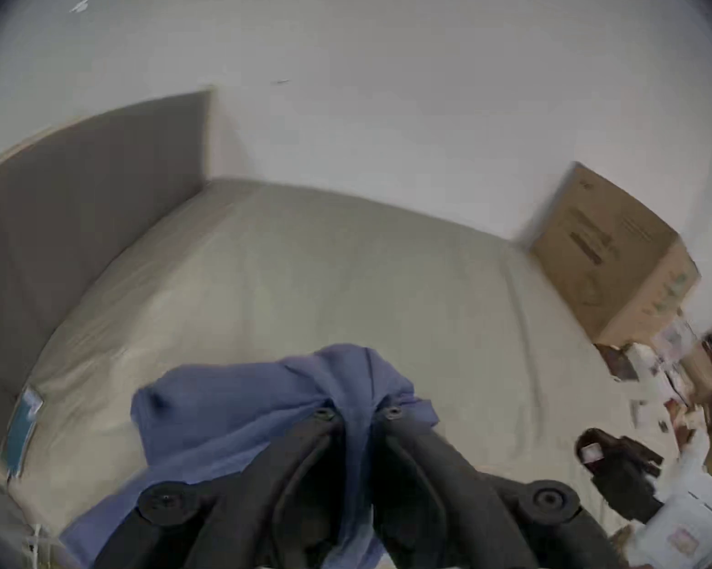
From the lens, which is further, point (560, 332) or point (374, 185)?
point (374, 185)

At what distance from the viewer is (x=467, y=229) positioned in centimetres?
102.0

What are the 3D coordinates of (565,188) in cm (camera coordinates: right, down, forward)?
(94.4, -44.1, 87.1)

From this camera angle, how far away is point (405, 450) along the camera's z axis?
0.07 meters

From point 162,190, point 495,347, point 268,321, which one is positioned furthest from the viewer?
point 162,190

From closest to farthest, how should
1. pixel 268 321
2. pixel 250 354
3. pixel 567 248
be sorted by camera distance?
pixel 250 354, pixel 268 321, pixel 567 248

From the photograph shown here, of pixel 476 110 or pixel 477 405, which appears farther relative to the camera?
pixel 476 110

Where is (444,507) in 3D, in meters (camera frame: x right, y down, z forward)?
(0.021, 0.052, 0.043)

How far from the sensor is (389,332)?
0.50 meters

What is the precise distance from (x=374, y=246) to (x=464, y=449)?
1.812 feet

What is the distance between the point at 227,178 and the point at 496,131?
1072mm

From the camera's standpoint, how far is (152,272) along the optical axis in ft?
1.55

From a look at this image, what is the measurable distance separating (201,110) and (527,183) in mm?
1297

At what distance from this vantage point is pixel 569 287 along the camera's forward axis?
2.651 ft

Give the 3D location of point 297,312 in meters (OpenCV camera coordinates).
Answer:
(-0.113, 0.054, 0.488)

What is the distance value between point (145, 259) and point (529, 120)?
4.376 feet

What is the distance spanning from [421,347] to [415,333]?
0.109 feet

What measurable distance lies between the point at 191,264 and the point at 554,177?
4.462 ft

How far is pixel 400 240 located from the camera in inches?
30.93

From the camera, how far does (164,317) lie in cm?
40.1

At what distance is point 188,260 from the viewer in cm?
52.8

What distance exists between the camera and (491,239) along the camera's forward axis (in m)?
1.01

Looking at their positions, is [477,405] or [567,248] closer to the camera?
[477,405]
